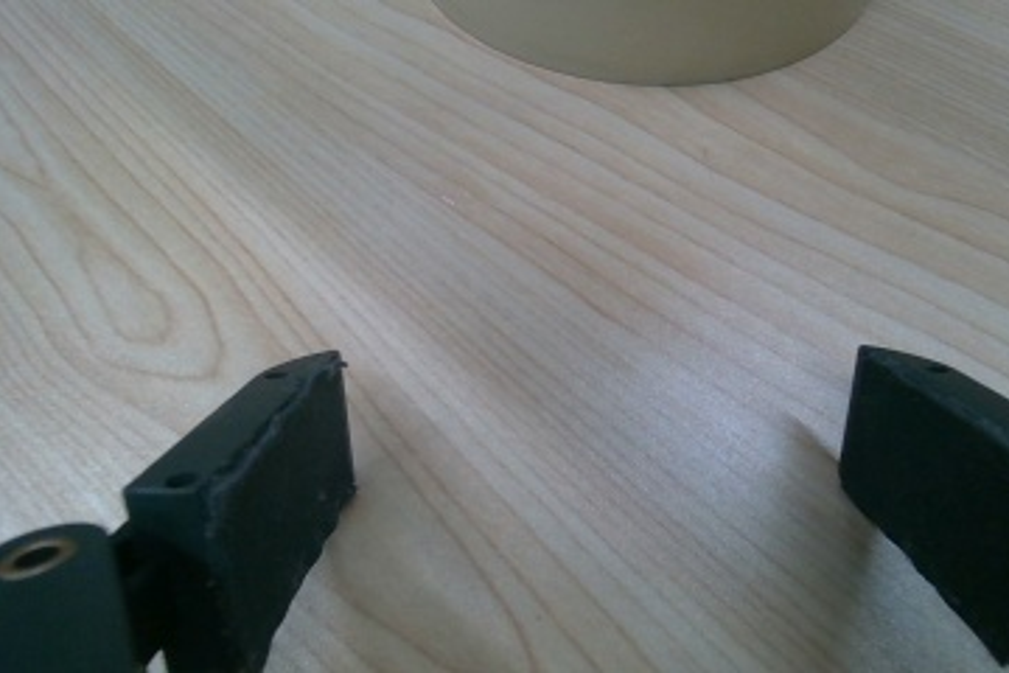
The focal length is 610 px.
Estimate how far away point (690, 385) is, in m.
0.109
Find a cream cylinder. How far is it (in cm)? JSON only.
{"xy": [615, 40], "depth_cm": 13.9}
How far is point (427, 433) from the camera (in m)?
0.105
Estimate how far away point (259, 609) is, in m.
0.060
